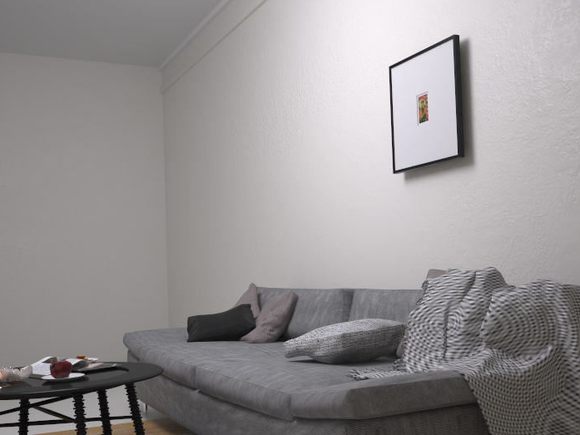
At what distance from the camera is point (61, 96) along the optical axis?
314 inches

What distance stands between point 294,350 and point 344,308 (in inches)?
29.4

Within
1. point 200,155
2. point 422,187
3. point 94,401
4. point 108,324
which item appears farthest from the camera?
point 108,324

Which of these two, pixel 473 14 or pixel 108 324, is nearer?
pixel 473 14

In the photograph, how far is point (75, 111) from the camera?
803cm

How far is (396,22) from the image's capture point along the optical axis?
399 cm

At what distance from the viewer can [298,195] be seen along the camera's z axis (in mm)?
5138

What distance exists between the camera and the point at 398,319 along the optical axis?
130 inches

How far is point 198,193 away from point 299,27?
254 centimetres

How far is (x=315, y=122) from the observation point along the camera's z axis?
193 inches

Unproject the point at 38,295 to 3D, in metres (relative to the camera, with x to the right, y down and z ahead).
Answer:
(-2.57, 0.80, 7.72)

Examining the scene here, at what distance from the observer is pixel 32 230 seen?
7.75 meters

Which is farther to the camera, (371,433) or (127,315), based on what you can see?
(127,315)

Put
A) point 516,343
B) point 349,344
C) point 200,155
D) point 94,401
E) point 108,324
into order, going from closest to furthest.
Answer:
point 516,343
point 349,344
point 94,401
point 200,155
point 108,324

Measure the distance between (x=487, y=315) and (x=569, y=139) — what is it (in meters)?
0.83

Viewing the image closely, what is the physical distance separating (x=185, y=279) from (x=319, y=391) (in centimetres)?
542

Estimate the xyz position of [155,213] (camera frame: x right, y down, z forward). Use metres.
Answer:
(-1.49, -0.04, 8.28)

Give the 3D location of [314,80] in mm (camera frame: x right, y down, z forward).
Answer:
(162, -908, 4914)

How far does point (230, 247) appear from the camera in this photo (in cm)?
639

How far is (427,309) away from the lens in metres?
2.80

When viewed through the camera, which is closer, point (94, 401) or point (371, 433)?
point (371, 433)

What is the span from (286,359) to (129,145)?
17.7 ft

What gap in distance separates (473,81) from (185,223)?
4.69 m
